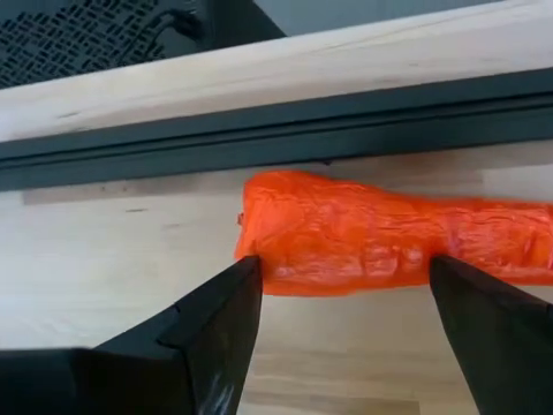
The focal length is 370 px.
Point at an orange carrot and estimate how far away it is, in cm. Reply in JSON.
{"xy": [425, 244], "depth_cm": 10.8}
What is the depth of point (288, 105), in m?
0.122
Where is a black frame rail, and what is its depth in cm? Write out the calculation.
Location: (322, 115)
Endpoints: (307, 101), (313, 160)
Size in pixels = sqrt((313 - 307)^2 + (160 - 101)^2) = 59 px
True size: about 1.9 cm
Distance from the camera = focal length * true size / size in pixels = 370 * 1.9 / 59 = 11.9 cm
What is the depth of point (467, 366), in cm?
8.8
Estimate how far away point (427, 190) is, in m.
0.131
